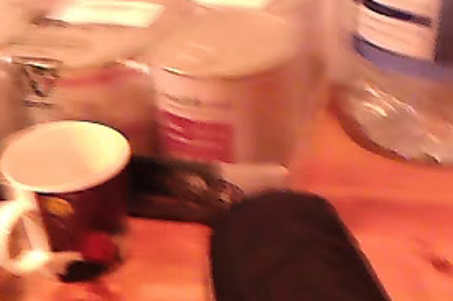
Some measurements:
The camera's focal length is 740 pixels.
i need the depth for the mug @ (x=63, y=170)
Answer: 49.5 cm
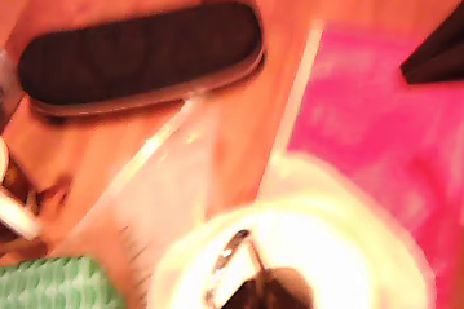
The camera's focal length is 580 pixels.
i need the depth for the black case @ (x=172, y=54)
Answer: 54.1 cm
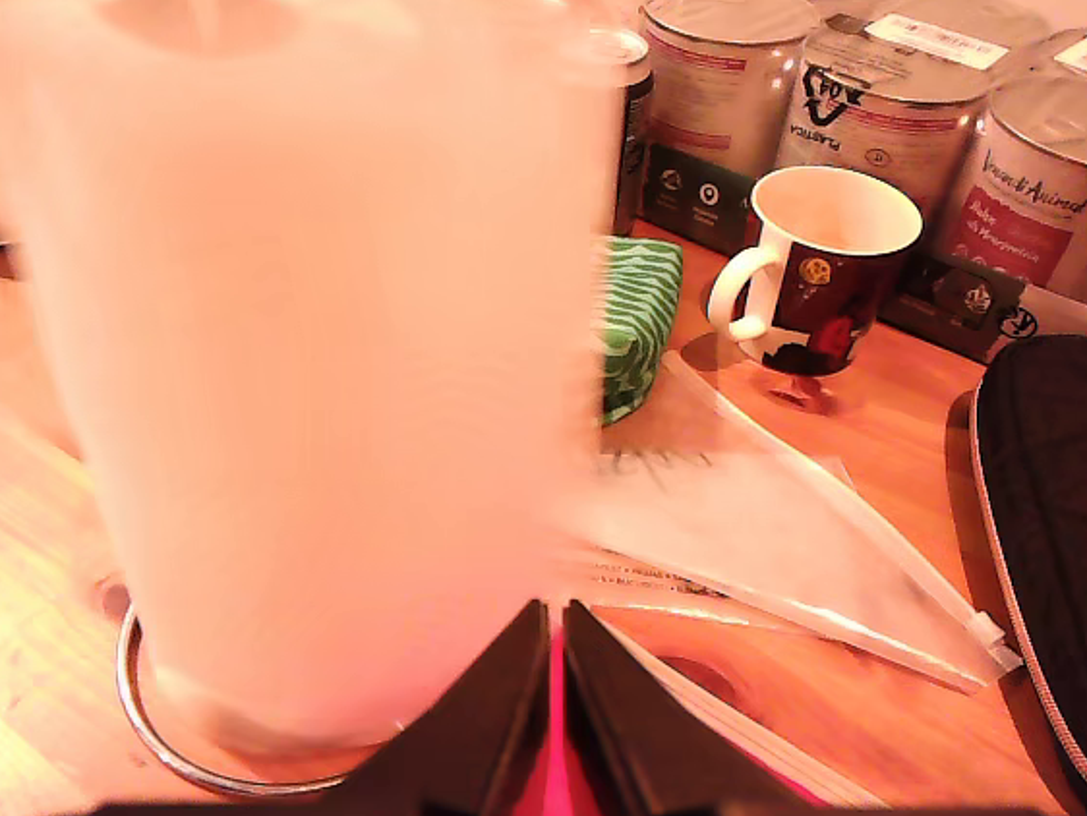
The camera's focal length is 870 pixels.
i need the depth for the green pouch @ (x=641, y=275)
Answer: 45.6 cm
